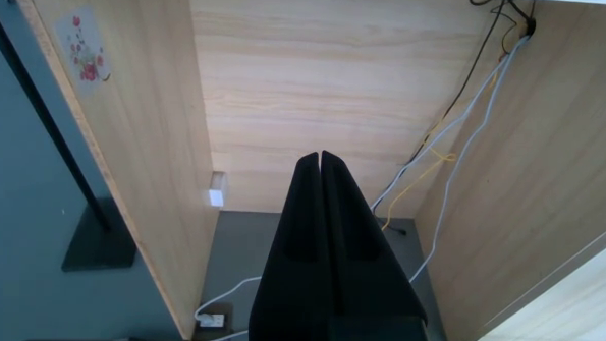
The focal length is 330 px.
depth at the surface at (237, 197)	1.18 meters
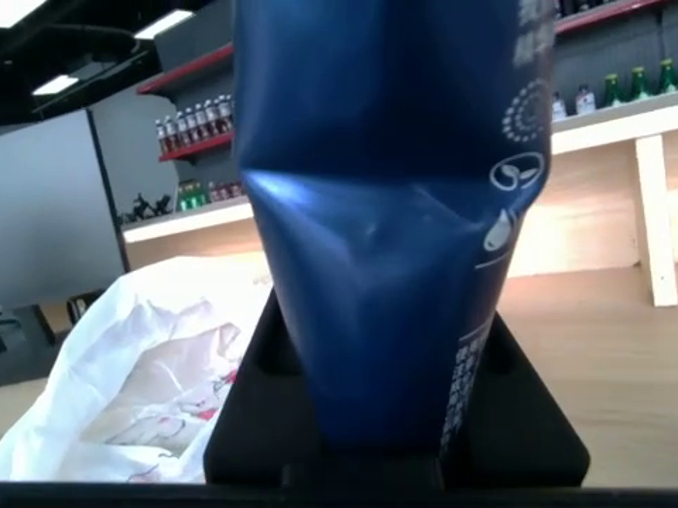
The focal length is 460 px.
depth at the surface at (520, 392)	0.08 meters
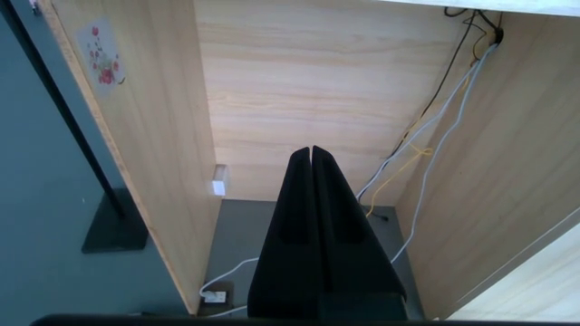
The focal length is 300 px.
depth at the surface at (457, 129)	0.87 meters
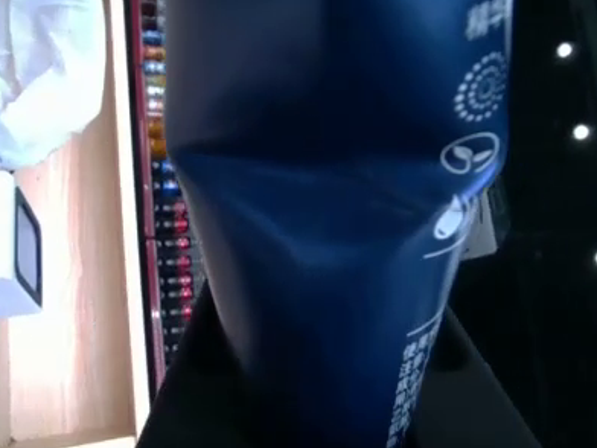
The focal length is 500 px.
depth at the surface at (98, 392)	0.70 meters
